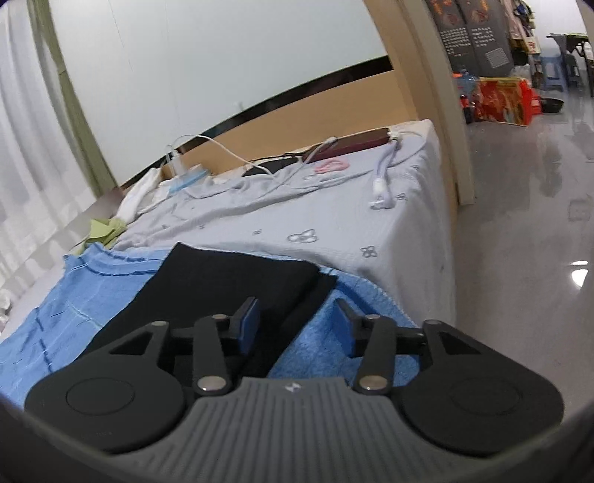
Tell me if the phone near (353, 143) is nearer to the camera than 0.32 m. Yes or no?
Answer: No.
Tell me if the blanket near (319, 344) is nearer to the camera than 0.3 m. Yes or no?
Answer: Yes.
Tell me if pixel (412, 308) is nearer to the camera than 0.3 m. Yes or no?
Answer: Yes.
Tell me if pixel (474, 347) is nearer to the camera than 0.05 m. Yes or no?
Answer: No.
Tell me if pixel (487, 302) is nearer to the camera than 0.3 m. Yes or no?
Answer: No.
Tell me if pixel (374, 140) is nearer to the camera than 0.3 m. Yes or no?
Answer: No.
